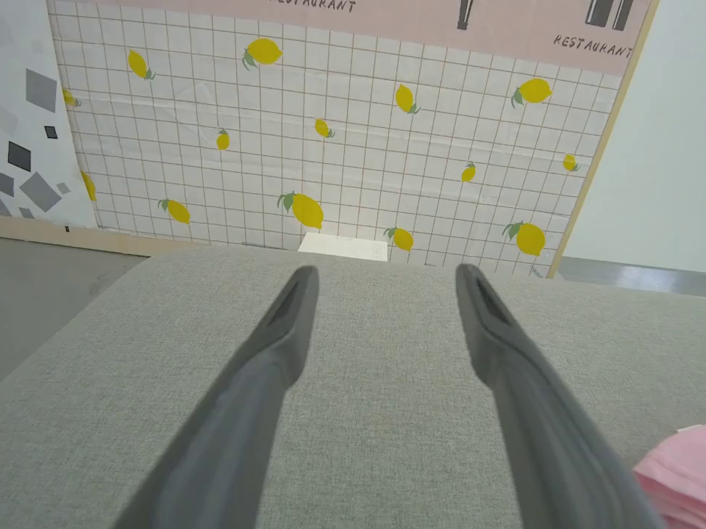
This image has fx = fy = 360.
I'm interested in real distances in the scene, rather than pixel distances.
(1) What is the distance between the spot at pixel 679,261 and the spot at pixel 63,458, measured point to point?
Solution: Approx. 153.7 cm.
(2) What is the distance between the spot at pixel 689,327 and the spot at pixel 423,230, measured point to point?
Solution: Approx. 62.1 cm.
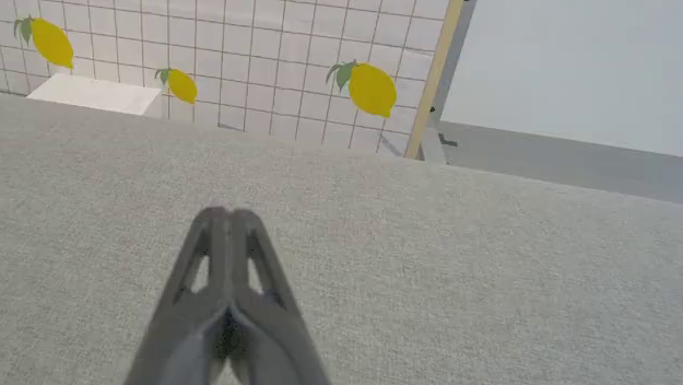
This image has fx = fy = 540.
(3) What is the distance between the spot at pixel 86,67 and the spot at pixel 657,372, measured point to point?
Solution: Approx. 93.6 cm.
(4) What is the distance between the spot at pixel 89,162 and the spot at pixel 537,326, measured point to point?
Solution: Approx. 29.9 cm.
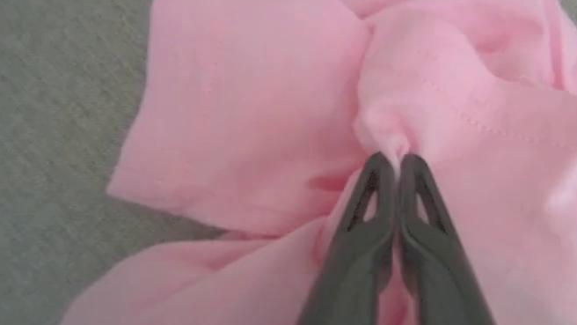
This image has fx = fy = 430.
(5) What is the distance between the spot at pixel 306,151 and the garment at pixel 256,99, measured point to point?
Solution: Approx. 2.2 cm.
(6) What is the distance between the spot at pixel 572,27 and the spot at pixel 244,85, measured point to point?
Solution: Approx. 11.6 cm.
